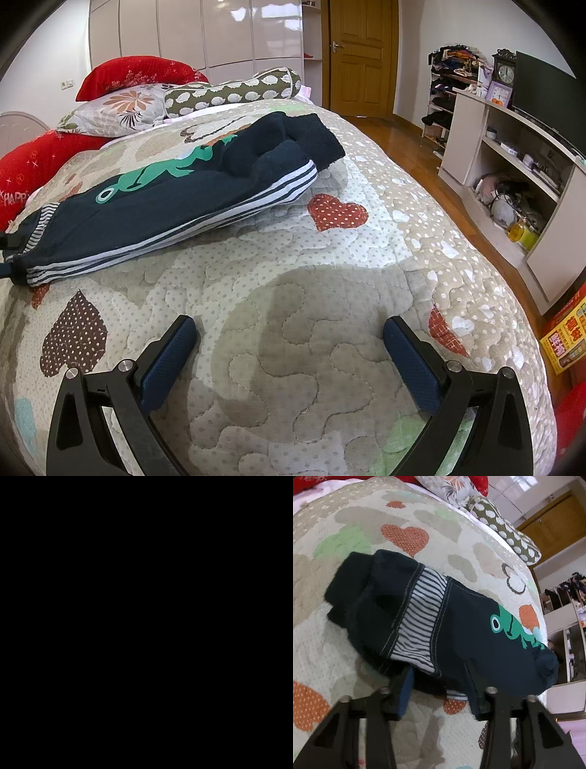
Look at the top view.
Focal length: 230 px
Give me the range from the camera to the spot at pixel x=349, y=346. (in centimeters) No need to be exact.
9 centimeters

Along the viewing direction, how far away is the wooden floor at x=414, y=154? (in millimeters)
1564 millimeters

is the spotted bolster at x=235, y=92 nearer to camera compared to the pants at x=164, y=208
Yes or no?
no

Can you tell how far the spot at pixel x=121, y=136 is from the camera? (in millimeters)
487 millimeters

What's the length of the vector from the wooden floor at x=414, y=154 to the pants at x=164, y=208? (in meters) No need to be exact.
1.99 meters

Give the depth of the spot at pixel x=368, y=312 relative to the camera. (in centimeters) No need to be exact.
10 centimeters

